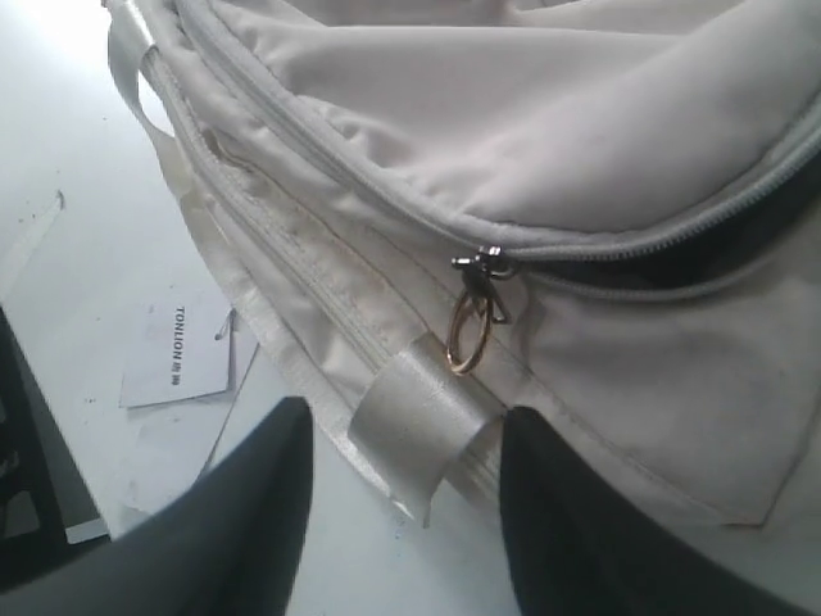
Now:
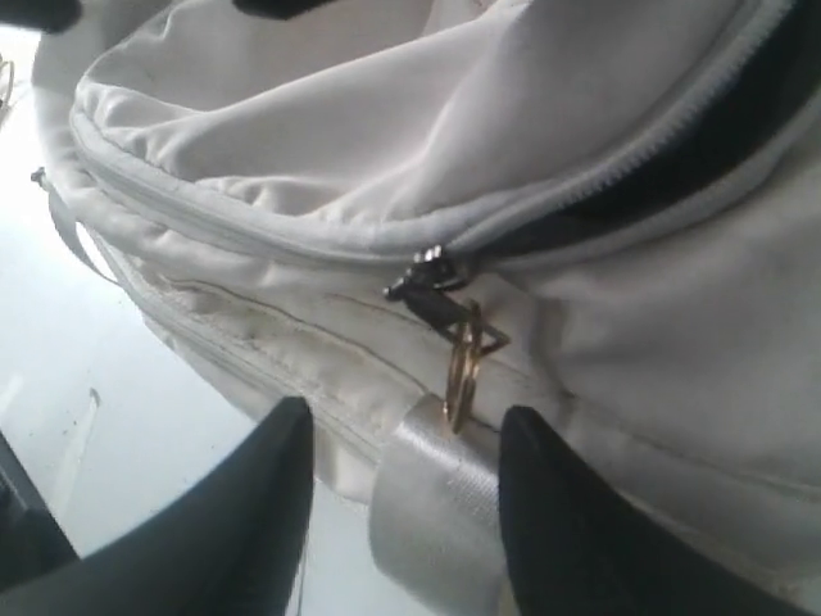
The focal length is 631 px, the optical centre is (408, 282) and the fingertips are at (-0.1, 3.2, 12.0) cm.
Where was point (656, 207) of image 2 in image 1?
[641, 285]
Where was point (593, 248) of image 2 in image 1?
[593, 292]
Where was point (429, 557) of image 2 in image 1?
[399, 437]
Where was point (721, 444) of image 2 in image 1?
[610, 431]
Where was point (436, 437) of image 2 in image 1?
[430, 364]
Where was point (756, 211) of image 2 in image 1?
[692, 312]
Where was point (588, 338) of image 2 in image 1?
[560, 340]
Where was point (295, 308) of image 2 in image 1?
[335, 224]
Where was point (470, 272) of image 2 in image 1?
[512, 272]
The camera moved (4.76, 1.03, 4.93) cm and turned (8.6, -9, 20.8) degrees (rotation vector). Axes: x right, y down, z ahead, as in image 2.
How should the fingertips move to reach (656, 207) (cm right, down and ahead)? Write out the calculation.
Same point in image 1: (641, 285)
Lens distortion: small
Corrected for the turn = (641, 285) rotated by (-8.6, 9, -20.8) degrees = (762, 274)
Shift in x = 762 - 656 = 106 px
Pixels from centre = 762 - 408 = 354 px
Depth = (focal length * move right - pixels from centre * move ahead) / shift = (631 * 4.76 - 354 * 4.93) / 106 = (3003.56 - 1745.22) / 106 = 1258.34 / 106 = 11.9 cm
Right of the camera = (x - centre x) * depth / focal length = (656 - 408) * 11.9 / 631 = 4.7 cm
Down from the camera = (y - centre y) * depth / focal length = (207 - 282) * 11.9 / 631 = -1.4 cm
From the fingertips = (right, down, depth) - fingertips = (4.7, -1.4, 11.9) - (-0.1, 3.2, 12.0) = (4.8, -4.6, -0.1) cm
Is that point where the fingertips would close? no
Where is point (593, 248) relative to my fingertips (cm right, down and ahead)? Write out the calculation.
Same point in image 1: (593, 292)
Lens distortion: small
Corrected for the turn = (593, 292) rotated by (-8.6, 9, -20.8) degrees = (715, 299)
Shift in x = 715 - 593 = 122 px
Pixels from centre = 715 - 408 = 307 px
Depth = (focal length * move right - pixels from centre * move ahead) / shift = (631 * 4.76 - 307 * 4.93) / 122 = (3003.56 - 1513.51) / 122 = 1490.05 / 122 = 12.2 cm
Right of the camera = (x - centre x) * depth / focal length = (593 - 408) * 12.2 / 631 = 3.6 cm
Down from the camera = (y - centre y) * depth / focal length = (248 - 282) * 12.2 / 631 = -0.7 cm
From the fingertips = (right, down, depth) - fingertips = (3.6, -0.7, 12.2) - (-0.1, 3.2, 12.0) = (3.7, -3.9, 0.2) cm
Is that point where the fingertips would close? no
